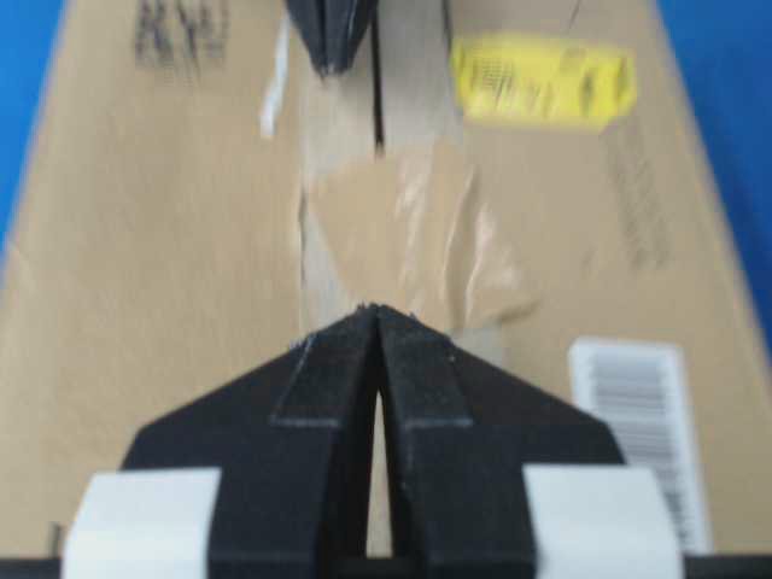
how long the yellow sticker is in cm? Number only.
6.1

Compute the depth of the yellow sticker in camera coordinates. Measure in cm. Number only.
25.5

